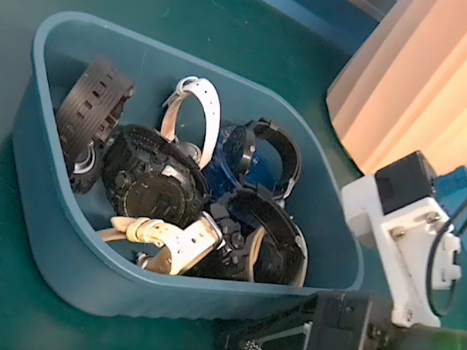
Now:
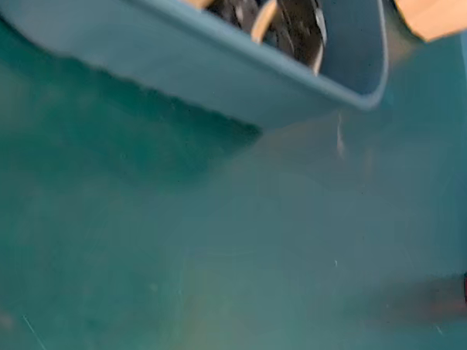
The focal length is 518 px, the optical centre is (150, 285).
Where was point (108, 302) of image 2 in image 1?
out of view
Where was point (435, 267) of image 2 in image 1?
out of view
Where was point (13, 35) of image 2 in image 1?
[74, 308]
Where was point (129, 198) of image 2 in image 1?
out of view
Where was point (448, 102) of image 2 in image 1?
hidden
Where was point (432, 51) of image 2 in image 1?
hidden
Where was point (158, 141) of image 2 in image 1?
out of view
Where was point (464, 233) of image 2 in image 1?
out of view
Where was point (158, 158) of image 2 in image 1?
out of view
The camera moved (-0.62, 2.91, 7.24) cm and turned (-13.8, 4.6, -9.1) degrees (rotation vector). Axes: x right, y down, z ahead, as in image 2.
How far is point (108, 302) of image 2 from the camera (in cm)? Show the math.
Match in image 1: out of view, so can't triangulate
Depth ≈ 22.7 cm
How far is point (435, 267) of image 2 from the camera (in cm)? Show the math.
Match in image 1: out of view, so can't triangulate
Depth ≈ 48.0 cm
